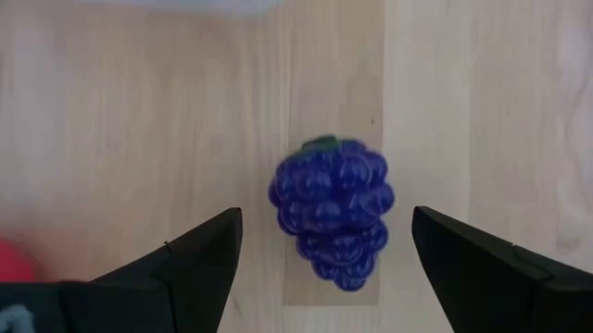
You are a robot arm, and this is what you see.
How far left or right should I steer the arm to line up with the pink ball, in cm? Roughly is fine. Answer: left by 13 cm
how far away is the pink ball from the camera in this shot
Report lengths in cm. Roughly is fine. Answer: 12 cm
